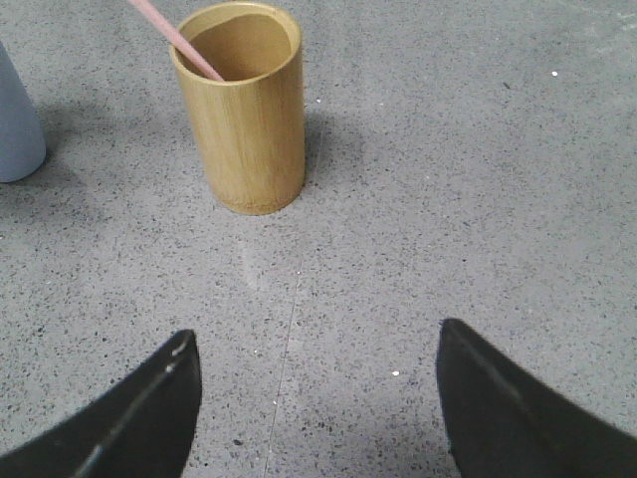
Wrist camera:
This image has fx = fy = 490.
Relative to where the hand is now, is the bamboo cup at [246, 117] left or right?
left

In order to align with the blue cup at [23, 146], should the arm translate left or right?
left

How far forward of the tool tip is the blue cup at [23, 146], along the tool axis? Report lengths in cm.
27.6 cm

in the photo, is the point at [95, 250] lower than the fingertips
no

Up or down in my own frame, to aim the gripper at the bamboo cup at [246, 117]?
up

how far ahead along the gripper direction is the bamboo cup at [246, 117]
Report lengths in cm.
20.4 cm

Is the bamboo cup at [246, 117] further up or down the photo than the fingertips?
up

